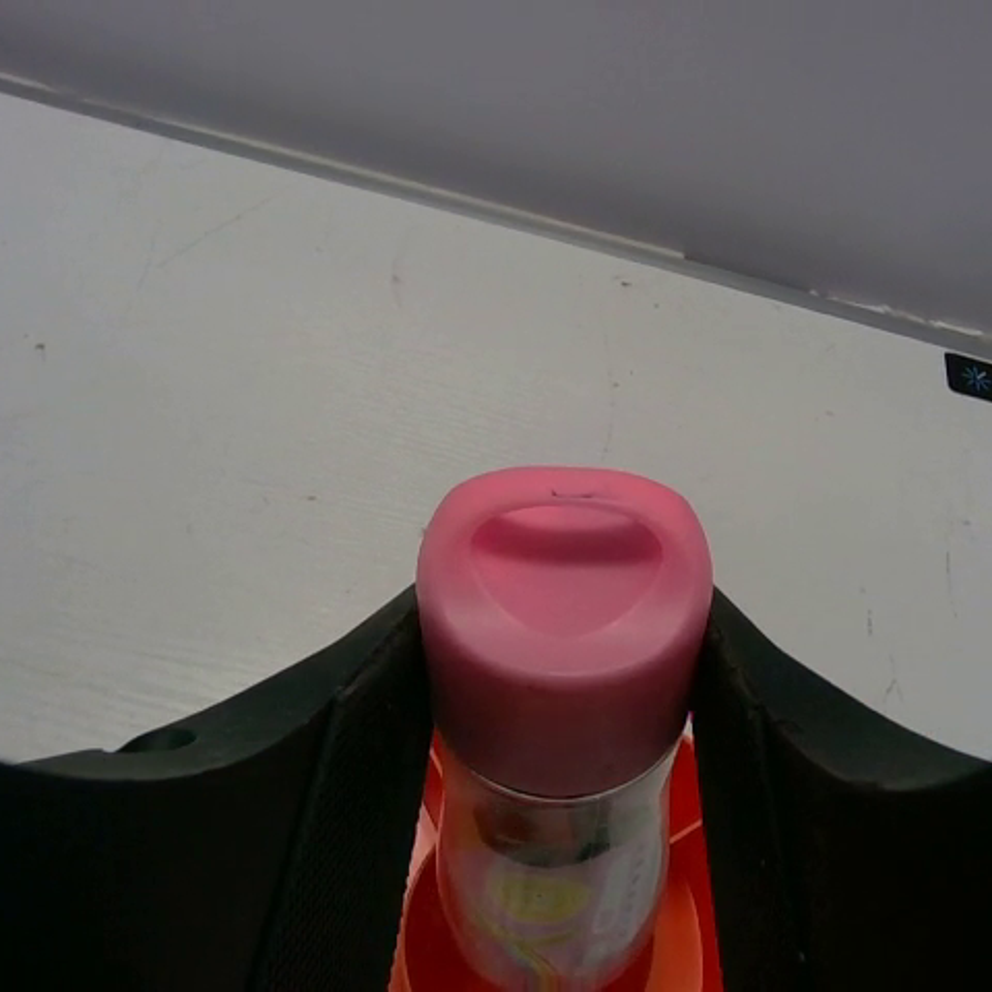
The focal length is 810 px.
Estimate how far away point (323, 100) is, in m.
0.48
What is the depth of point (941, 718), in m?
0.38
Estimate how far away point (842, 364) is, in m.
0.49
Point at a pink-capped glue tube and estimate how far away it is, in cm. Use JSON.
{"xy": [565, 583], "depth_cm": 10.3}
